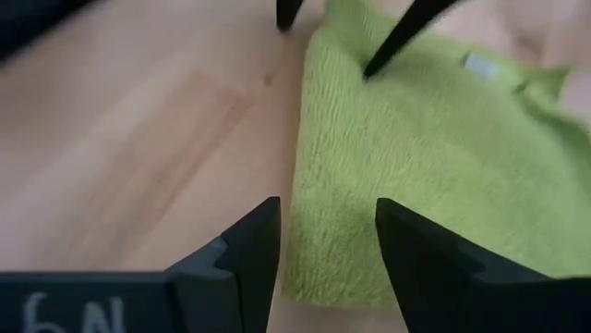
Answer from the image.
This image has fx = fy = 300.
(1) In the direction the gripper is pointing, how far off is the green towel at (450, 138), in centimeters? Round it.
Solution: 6 cm
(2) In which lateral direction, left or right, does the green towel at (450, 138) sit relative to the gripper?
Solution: right
